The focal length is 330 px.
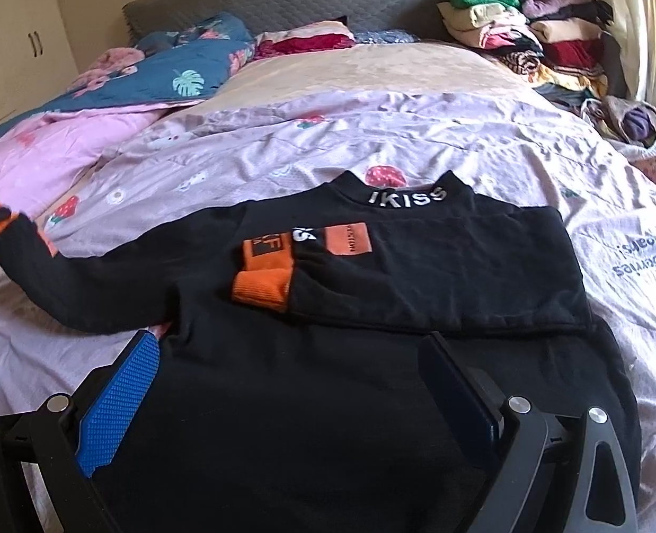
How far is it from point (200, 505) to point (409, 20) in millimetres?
2133

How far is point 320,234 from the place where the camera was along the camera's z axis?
12.61 inches

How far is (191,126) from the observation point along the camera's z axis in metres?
0.635

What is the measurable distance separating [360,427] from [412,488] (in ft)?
0.179

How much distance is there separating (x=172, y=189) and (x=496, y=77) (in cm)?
102.8

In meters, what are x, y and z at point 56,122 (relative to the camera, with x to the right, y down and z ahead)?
(-0.691, -0.367, 0.558)

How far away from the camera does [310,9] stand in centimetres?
146.5

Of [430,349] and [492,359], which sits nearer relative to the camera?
[430,349]

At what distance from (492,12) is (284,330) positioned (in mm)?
1698

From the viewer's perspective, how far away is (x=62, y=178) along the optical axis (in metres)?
0.549

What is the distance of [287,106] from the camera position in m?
0.577

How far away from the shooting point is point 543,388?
0.190 metres

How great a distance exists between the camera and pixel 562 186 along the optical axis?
0.377m

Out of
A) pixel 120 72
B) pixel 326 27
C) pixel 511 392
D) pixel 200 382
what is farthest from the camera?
pixel 326 27

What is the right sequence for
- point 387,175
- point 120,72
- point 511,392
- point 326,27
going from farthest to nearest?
point 326,27 → point 120,72 → point 387,175 → point 511,392

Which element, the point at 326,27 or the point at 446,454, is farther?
the point at 326,27

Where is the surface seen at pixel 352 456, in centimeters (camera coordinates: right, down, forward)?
(1.8, 11.8, 17.7)

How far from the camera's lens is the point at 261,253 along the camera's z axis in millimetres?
307

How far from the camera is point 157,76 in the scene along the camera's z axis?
0.765 m

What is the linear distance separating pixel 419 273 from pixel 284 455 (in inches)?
7.43

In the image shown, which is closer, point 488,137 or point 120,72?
point 488,137

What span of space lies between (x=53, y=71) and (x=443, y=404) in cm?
296.9

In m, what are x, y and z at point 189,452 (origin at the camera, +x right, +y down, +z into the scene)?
(-0.090, 0.130, 0.182)
